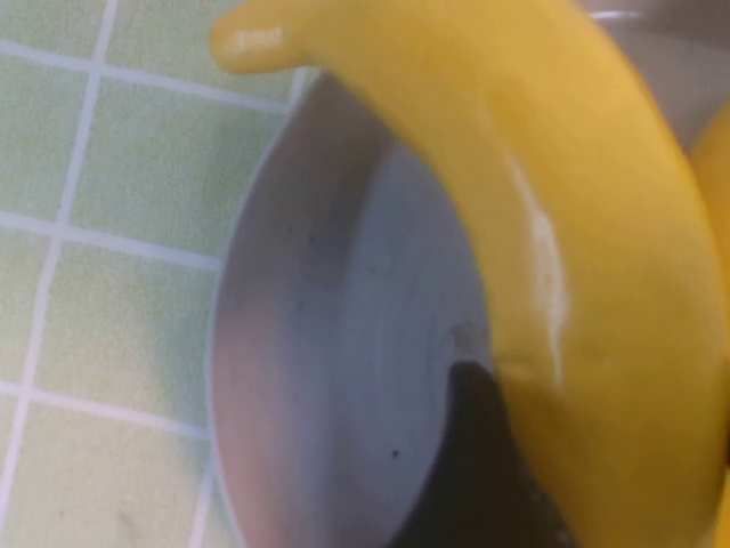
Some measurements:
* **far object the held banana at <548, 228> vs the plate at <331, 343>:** the plate
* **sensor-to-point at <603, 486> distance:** 9.9 cm
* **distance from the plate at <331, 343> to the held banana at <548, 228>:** 9.7 cm
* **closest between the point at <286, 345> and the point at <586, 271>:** the point at <586, 271>
